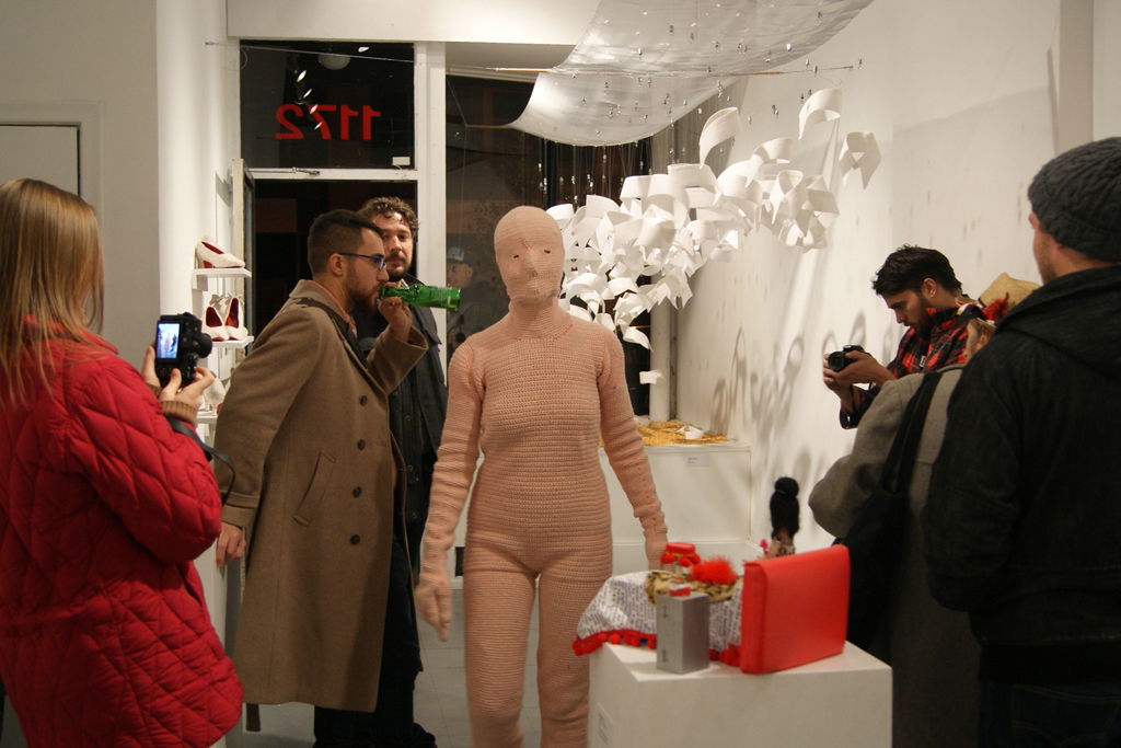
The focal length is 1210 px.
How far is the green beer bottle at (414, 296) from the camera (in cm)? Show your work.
Edge pixels: (379, 290), (459, 299)
Actual size ≈ 22.4 cm
Size in the image = √((459 - 379)² + (299 - 290)²) = 81 px
Distance from the camera = focal length · actual size / size in the image = 1210 · 22.4 / 81 = 334.6 cm
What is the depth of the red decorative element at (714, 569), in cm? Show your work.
Edge pixels: (689, 576), (737, 575)
Actual size ≈ 9.4 cm
Size in the image = √((737 - 689)² + (576 - 575)²) = 48 px
Distance from the camera = focal length · actual size / size in the image = 1210 · 9.4 / 48 = 237.0 cm
